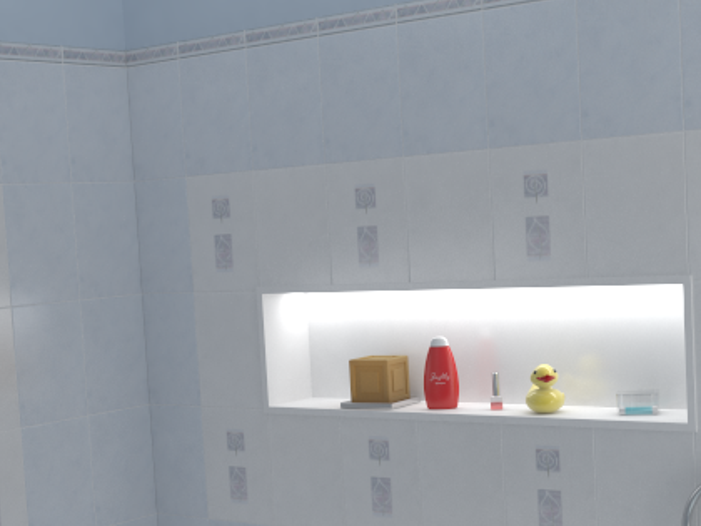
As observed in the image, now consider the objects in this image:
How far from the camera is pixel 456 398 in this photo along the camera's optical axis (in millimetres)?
3859

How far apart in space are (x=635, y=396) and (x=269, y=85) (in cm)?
131

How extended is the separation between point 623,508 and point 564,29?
113cm

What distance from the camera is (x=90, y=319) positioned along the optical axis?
13.9 ft

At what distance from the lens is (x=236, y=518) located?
13.9ft

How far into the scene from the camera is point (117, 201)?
434cm

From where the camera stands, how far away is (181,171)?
428 centimetres

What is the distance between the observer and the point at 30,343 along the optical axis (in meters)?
4.05

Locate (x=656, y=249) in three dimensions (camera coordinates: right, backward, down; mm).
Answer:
(696, -3412, -28)

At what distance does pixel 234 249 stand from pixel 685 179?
1.35 metres

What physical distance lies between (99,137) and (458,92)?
1150mm

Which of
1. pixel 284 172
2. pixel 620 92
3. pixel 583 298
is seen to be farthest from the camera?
pixel 284 172

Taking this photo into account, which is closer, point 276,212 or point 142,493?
point 276,212

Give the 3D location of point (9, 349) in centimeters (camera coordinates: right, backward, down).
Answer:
(-93, -399, 24)

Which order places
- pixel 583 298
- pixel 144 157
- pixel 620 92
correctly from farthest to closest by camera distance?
pixel 144 157, pixel 583 298, pixel 620 92

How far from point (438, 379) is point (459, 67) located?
2.62 ft

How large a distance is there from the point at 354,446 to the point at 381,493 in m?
0.15

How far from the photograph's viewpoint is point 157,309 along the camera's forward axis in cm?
437

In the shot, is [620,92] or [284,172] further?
[284,172]

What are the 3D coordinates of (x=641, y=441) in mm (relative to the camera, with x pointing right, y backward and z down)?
(677, -3457, 417)

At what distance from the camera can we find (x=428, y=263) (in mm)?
3786

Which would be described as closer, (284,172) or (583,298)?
(583,298)

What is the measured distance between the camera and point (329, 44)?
3.94 m
